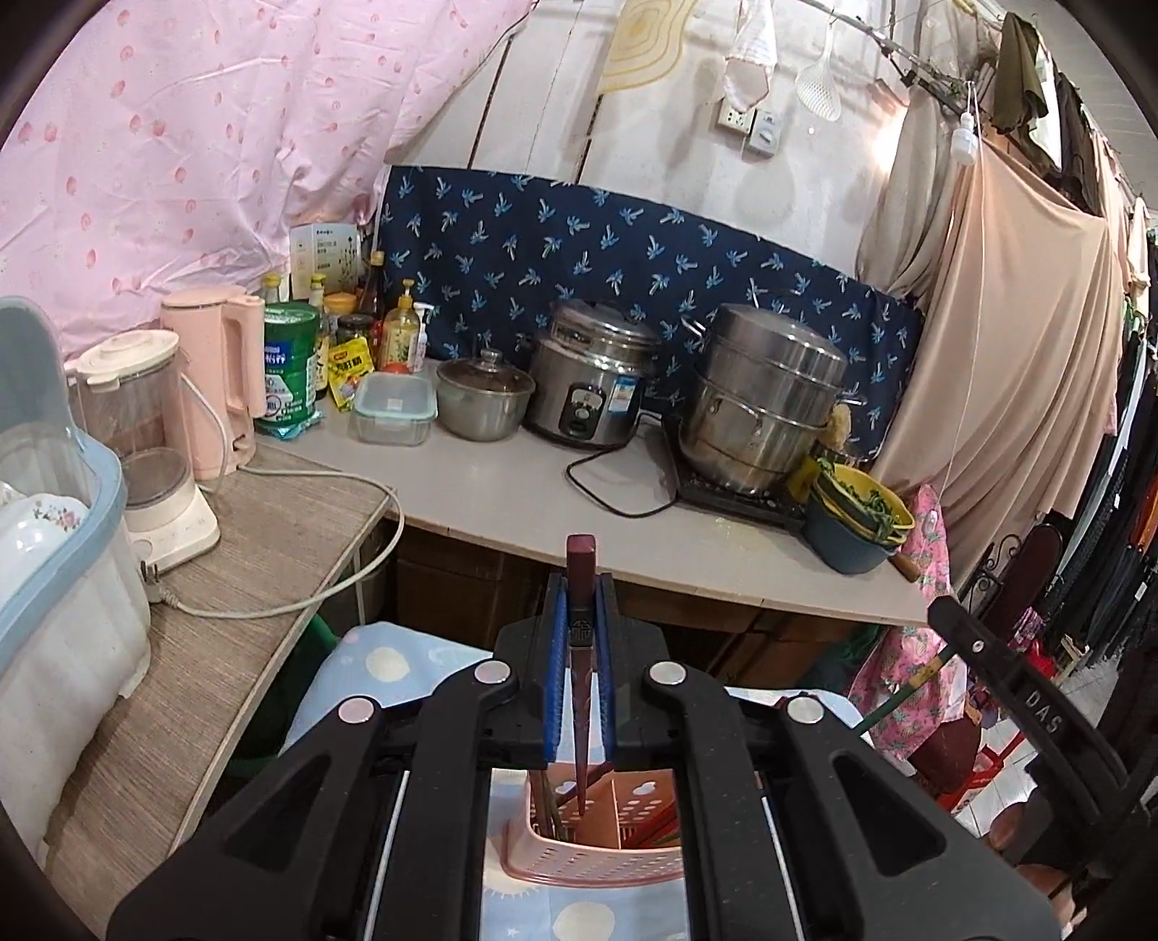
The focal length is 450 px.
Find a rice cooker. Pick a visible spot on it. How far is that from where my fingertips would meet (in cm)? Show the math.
Where the fingertips would meet: pixel (580, 585), depth ≈ 13.1 cm
Rice cooker: pixel (593, 364), depth ≈ 79.7 cm
Forward = object depth − fingertip depth = 79.7 − 13.1 = 66.6 cm
Right of the fingertips ≈ 2.2 cm
Down from the fingertips ≈ -22.6 cm
Straight-line distance = √(forward² + right² + down²) = √(66.6² + 2.2² + (-22.6)²) = 70.4 cm
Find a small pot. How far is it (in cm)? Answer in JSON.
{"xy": [484, 397], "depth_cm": 75.4}
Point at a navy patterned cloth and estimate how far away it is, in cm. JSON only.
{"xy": [488, 246], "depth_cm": 96.4}
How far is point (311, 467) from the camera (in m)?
0.554
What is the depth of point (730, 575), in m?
0.659
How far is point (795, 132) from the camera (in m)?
0.843
